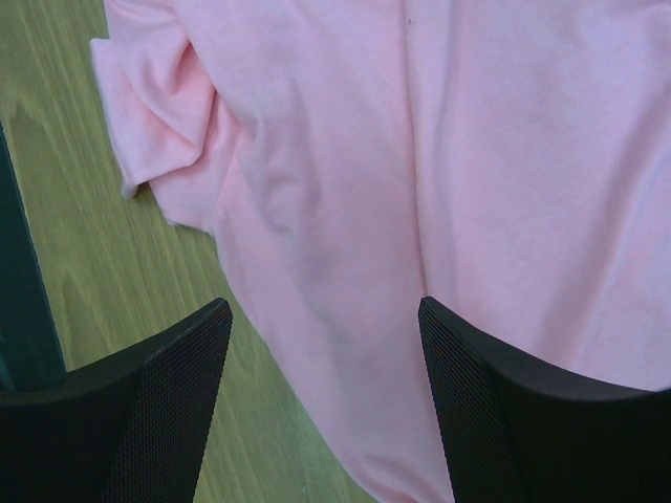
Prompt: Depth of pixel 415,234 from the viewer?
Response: Estimated at 217 mm.

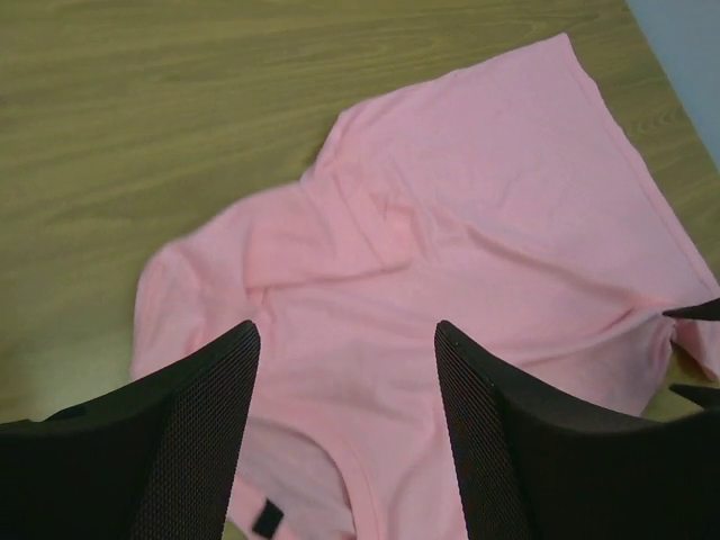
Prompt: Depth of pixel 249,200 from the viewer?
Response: Estimated at 339 mm.

